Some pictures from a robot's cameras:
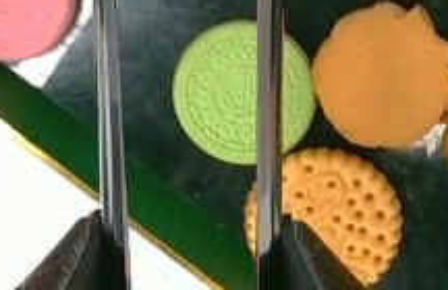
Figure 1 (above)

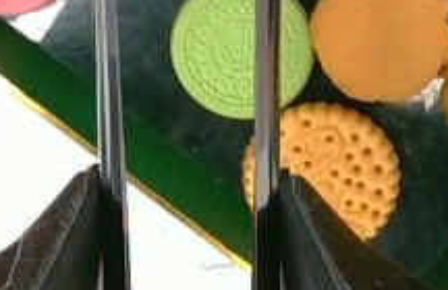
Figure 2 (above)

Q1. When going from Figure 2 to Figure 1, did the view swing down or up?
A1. up

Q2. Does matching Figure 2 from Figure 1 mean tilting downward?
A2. yes

